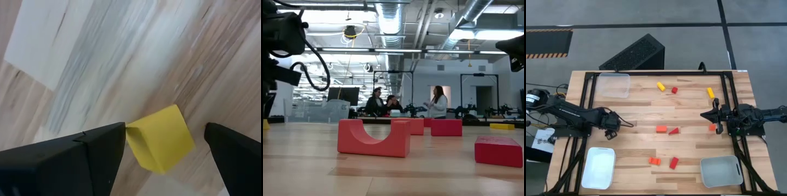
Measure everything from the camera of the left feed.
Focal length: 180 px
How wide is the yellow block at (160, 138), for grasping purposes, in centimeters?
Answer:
I'd say 4.0 cm.
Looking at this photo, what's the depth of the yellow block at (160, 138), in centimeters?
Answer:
Depth: 10.8 cm.
